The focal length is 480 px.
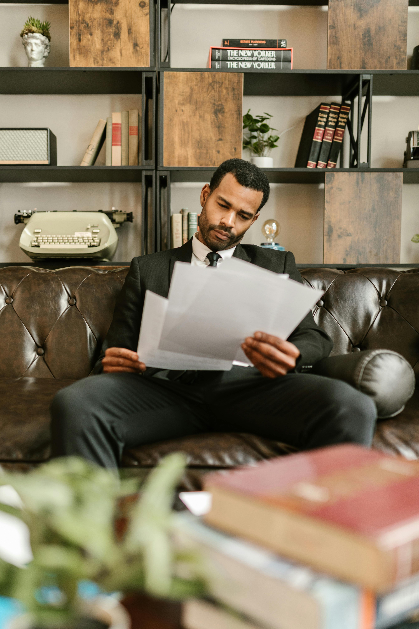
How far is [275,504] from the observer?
0.40 metres

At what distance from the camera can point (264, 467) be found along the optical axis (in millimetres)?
477

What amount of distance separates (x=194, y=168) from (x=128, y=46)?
65 centimetres

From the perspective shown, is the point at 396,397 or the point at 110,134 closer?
the point at 396,397

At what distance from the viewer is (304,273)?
1846 millimetres

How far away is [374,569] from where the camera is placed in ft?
1.18

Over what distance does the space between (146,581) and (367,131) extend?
2551 mm

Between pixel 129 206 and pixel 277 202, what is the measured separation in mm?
799

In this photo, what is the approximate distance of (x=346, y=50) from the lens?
90.2 inches

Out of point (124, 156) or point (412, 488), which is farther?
point (124, 156)

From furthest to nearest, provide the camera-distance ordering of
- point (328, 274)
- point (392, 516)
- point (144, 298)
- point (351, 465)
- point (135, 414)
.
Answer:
point (328, 274)
point (144, 298)
point (135, 414)
point (351, 465)
point (392, 516)

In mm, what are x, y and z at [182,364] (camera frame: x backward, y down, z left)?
(-1198, 124, 67)

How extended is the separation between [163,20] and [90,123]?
0.66 meters

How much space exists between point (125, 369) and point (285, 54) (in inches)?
69.9

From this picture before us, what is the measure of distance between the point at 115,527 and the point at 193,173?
2.08 meters

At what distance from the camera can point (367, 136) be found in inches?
96.7

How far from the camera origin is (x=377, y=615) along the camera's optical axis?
0.39 m

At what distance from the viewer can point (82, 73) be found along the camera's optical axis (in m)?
2.29

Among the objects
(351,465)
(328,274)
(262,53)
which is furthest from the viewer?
(262,53)

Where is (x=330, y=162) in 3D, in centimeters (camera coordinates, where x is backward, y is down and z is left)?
(-238, -75, -59)

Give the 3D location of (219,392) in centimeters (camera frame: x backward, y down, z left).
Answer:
(-128, 21, -3)

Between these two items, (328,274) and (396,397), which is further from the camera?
(328,274)

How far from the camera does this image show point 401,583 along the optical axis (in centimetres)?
38
